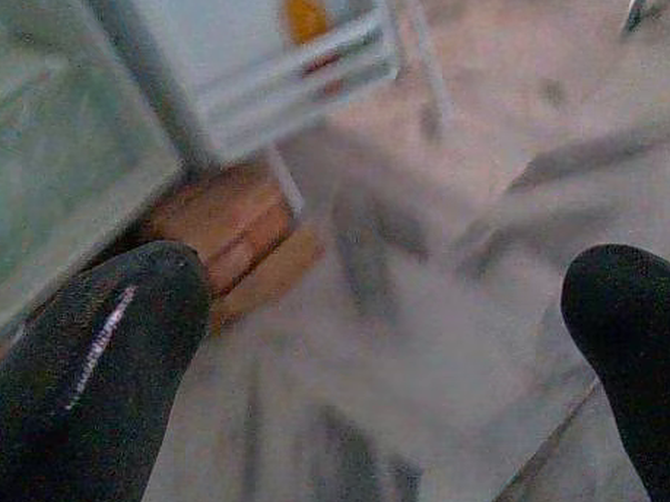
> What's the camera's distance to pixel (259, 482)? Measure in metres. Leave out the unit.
0.943
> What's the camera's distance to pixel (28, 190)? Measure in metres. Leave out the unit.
1.015
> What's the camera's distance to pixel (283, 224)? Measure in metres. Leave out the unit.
1.167
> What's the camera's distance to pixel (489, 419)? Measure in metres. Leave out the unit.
0.891
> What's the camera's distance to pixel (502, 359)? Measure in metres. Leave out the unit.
0.942
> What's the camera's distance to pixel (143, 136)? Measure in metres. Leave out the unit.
1.015
